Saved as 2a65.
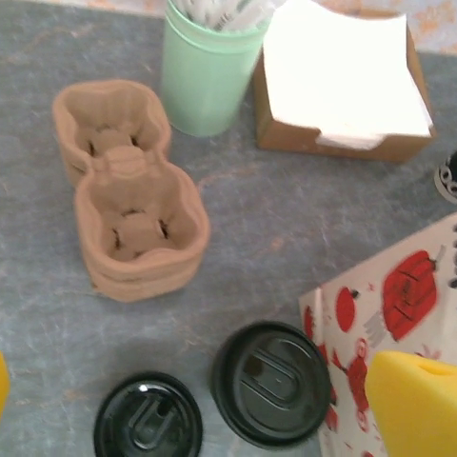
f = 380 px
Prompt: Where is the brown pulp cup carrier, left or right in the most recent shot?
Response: left

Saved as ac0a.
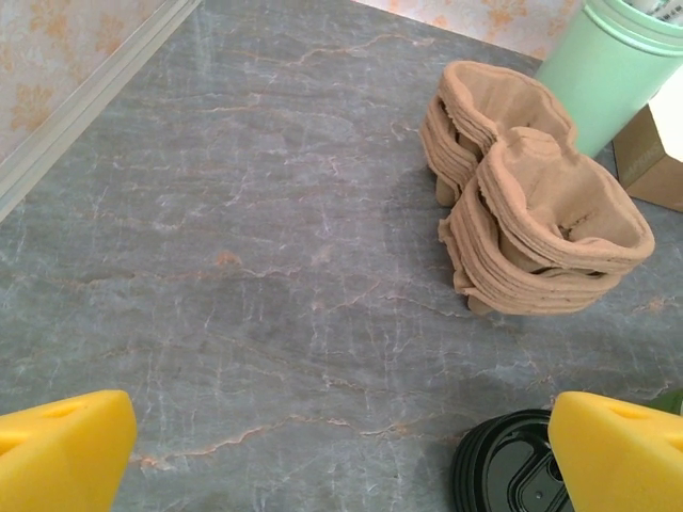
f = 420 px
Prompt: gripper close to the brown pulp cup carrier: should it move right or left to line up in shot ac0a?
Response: right

